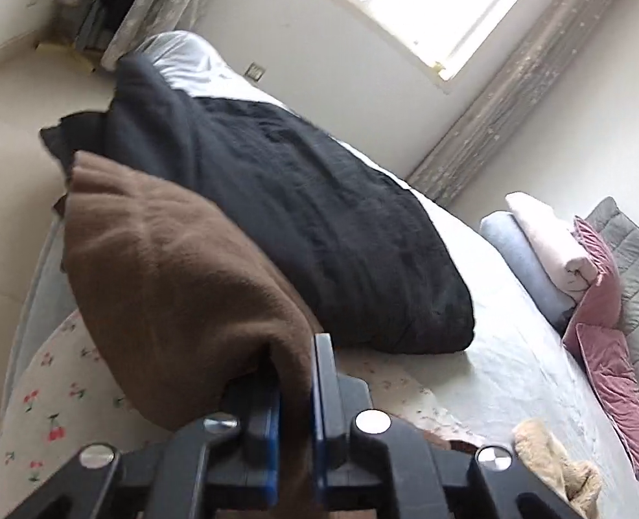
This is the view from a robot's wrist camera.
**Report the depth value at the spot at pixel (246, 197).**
About 26.8 centimeters.

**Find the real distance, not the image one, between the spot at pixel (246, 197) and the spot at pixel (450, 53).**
About 236.8 centimeters.

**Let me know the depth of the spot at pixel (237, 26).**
About 162.1 centimeters.

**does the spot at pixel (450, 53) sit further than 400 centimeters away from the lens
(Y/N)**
N.

